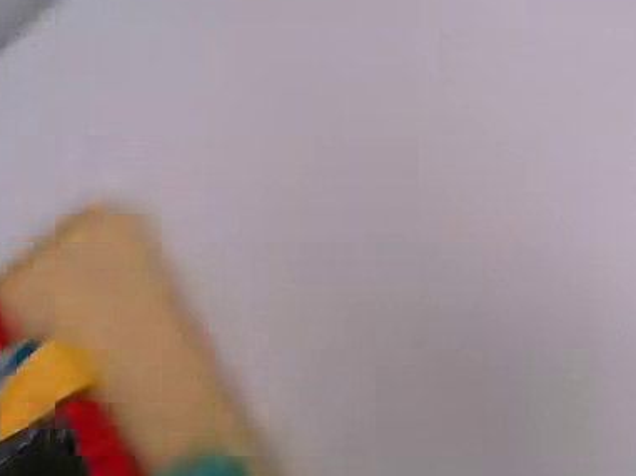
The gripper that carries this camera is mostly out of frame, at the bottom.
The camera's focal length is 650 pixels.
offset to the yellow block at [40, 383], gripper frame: 18 cm to the left, 15 cm down, 20 cm forward.
